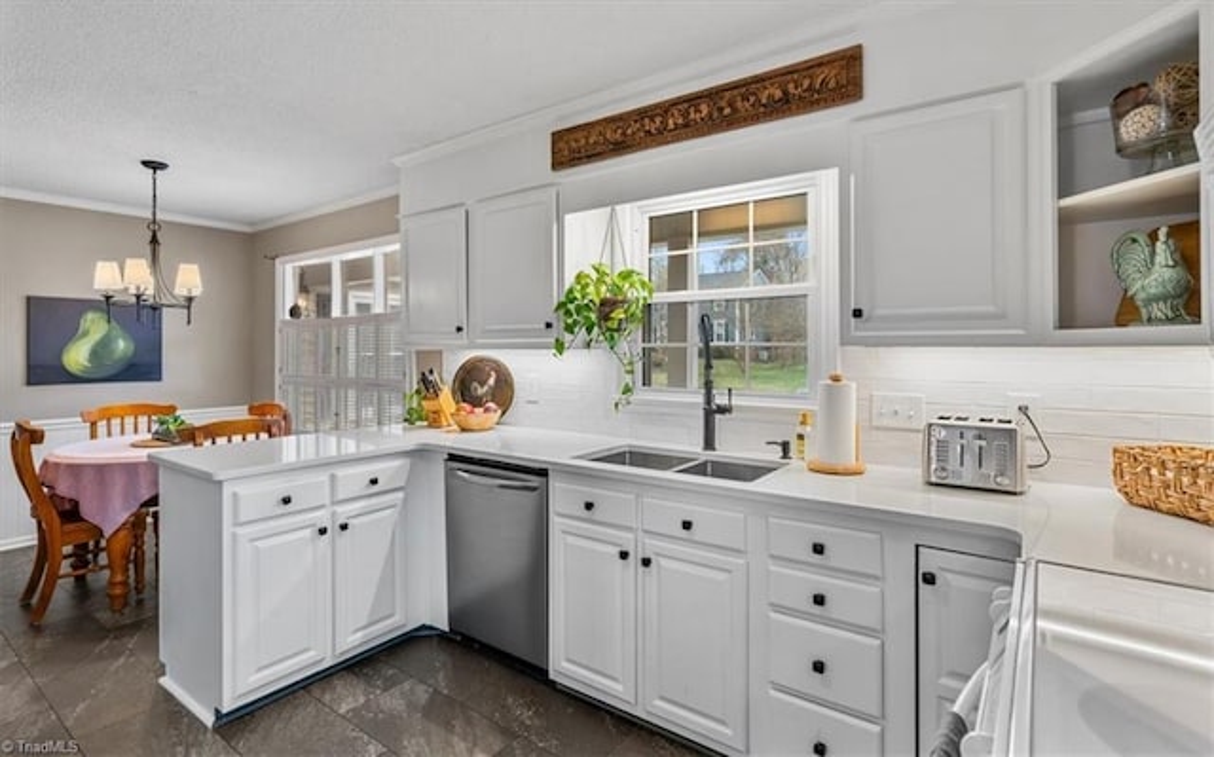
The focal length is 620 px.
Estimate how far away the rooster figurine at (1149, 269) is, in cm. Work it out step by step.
Endpoints: (1161, 226), (1160, 324)
Physical span: about 26.3 cm
Span in the image = sqrt((1161 - 1160)^2 + (324 - 226)^2) = 98 px
Depth = focal length * physical span / span in the image = 620 * 26.3 / 98 = 166.4 cm
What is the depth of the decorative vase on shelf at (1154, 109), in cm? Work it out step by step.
Endpoints: (1172, 63), (1172, 164)
Physical span: about 26.9 cm
Span in the image = 164 - 63 = 101 px
Depth = focal length * physical span / span in the image = 620 * 26.9 / 101 = 165.1 cm
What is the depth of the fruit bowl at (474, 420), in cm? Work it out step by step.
Endpoints: (454, 421), (500, 418)
Physical span: about 23.7 cm
Span in the image = sqrt((500 - 454)^2 + (421 - 418)^2) = 46 px
Depth = focal length * physical span / span in the image = 620 * 23.7 / 46 = 319.4 cm
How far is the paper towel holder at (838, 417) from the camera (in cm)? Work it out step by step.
Endpoints: (834, 372), (845, 476)
Physical span: about 36.1 cm
Span in the image = sqrt((845 - 834)^2 + (476 - 372)^2) = 105 px
Depth = focal length * physical span / span in the image = 620 * 36.1 / 105 = 213.2 cm
